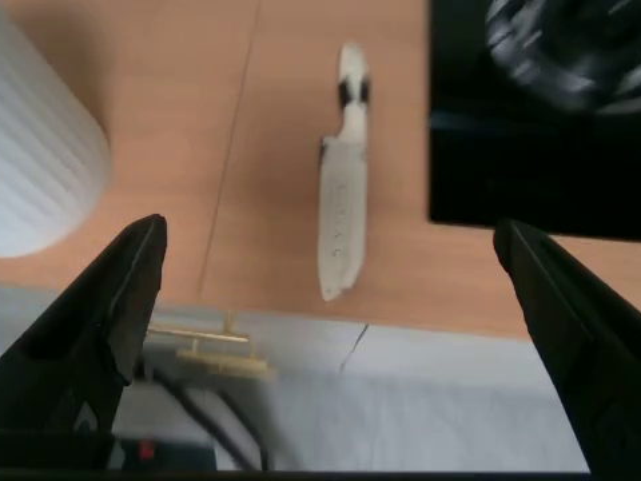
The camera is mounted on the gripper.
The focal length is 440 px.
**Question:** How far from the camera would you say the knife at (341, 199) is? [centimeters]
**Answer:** The camera is 40 centimeters from the knife at (341, 199).

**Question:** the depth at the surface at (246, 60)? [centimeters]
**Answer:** 44 centimeters or so.

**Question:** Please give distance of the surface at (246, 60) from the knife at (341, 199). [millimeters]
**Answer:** Close to 182 millimeters.

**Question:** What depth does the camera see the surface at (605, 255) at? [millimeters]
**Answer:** The depth is 405 millimeters.

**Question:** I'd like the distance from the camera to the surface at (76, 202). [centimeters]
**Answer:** Around 39 centimeters.

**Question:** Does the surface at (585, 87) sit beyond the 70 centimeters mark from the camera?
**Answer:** no

